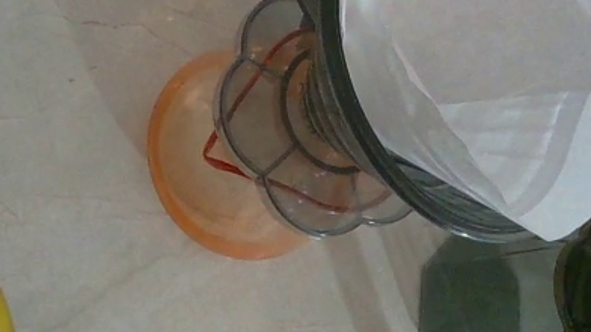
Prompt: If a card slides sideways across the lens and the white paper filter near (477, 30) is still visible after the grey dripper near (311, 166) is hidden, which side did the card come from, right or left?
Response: Left

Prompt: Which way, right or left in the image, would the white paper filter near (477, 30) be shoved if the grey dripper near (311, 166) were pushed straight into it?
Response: Right

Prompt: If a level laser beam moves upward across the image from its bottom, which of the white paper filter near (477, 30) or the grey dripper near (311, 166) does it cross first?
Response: The grey dripper

